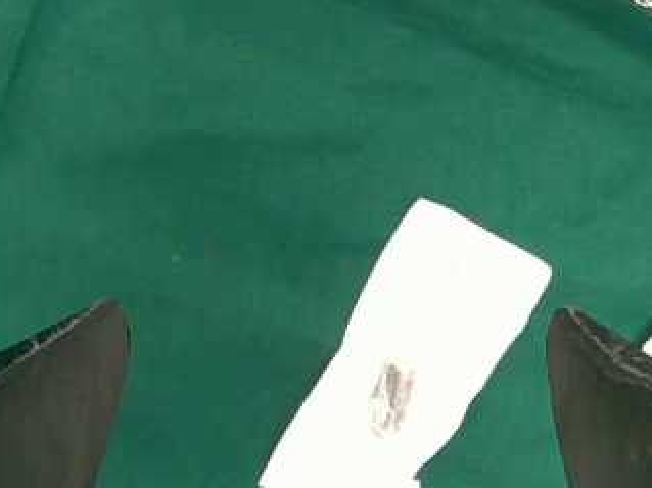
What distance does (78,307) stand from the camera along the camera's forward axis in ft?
0.853

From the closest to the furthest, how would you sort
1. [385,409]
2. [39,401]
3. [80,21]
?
[39,401] → [80,21] → [385,409]

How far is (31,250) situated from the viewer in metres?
0.256

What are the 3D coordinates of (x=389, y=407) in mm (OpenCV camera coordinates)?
(21, 54, 266)

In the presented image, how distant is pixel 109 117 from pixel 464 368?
5.47 inches

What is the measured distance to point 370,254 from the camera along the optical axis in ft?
0.847

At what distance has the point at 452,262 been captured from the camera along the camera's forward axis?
258mm

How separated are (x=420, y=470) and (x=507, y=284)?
7.1cm

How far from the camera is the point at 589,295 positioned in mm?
262

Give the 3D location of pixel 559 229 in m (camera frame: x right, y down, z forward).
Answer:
(0.076, -0.005, 0.258)

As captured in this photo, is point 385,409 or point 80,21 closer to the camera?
point 80,21

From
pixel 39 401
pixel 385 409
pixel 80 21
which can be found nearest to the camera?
pixel 39 401

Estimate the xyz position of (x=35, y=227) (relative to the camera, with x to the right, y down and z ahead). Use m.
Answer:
(-0.091, -0.005, 0.255)

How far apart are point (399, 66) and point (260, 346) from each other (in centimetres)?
10.0

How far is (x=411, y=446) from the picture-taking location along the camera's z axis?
0.268 metres

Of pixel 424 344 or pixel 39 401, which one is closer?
pixel 39 401

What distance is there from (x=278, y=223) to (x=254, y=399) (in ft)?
0.194

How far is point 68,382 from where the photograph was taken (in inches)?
4.85

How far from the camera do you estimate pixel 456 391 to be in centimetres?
26.5

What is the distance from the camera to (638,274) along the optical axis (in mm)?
261

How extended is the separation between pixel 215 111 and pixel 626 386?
174 mm
